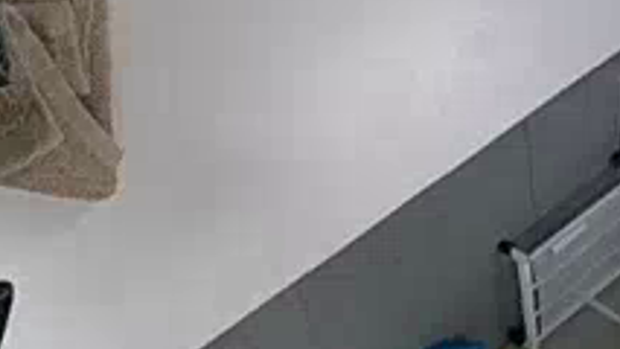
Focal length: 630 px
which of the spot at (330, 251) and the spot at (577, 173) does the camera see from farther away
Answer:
The spot at (577, 173) is further.
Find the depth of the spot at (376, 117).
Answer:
392 mm or so.
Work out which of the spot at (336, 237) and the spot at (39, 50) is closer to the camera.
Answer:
Going with the spot at (39, 50).
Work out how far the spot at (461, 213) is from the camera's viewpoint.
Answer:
It's about 1791 mm away.
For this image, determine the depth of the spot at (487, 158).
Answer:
Close to 1776 mm.
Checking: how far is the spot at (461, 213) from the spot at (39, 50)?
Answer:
That's roughly 1644 mm.
